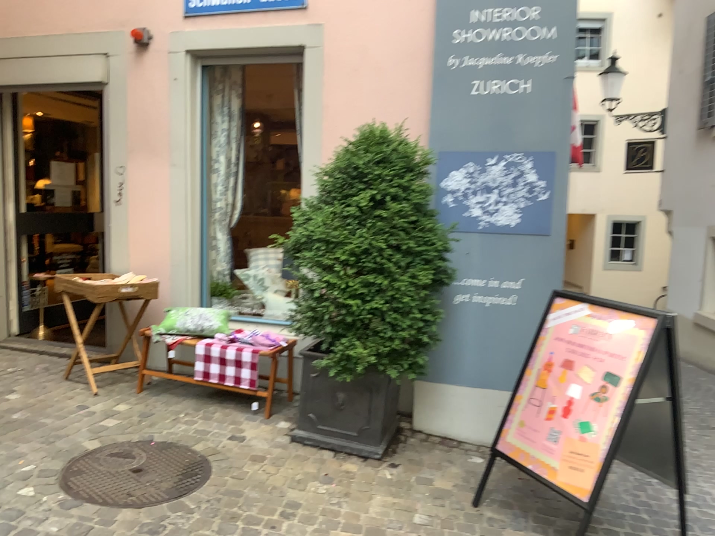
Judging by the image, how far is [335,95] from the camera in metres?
4.03

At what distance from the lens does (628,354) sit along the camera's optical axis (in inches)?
102

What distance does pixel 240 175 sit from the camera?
15.6ft

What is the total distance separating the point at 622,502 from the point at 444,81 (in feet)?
8.62

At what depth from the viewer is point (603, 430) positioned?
99.0 inches

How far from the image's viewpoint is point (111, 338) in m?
4.76

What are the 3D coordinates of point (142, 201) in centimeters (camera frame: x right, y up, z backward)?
(-162, 52, -461)

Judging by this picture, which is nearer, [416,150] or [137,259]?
[416,150]

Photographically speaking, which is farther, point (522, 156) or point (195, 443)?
point (522, 156)

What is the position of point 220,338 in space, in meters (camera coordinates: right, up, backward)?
(-0.86, -0.46, -3.93)

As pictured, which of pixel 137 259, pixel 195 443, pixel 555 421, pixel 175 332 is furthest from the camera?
pixel 137 259

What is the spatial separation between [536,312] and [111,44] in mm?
3790

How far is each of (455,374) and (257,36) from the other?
269 centimetres

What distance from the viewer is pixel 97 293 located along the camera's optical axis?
3918 millimetres

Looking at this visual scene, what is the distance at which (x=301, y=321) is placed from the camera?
11.3ft

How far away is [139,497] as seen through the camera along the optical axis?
2.69m

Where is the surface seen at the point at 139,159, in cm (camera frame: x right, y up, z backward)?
(-163, 84, -459)

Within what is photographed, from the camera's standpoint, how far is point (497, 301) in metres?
3.69

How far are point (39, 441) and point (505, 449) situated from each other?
92.6 inches

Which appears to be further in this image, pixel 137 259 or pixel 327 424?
pixel 137 259

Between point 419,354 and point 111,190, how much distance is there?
312 centimetres

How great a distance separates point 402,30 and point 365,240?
1.67 meters

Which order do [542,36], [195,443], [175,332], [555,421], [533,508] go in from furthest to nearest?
[175,332] > [542,36] > [195,443] > [533,508] > [555,421]
